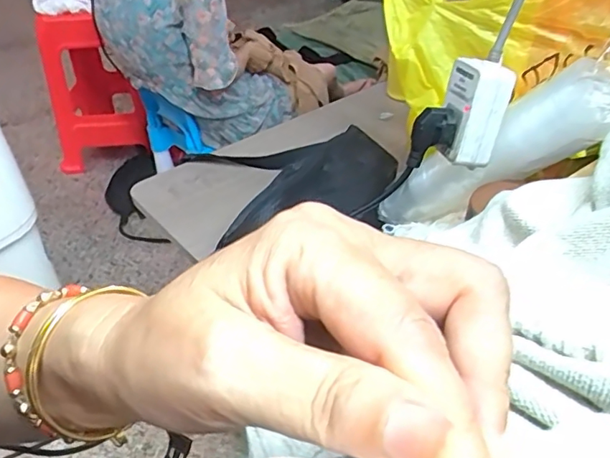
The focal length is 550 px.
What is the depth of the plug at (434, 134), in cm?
51.1
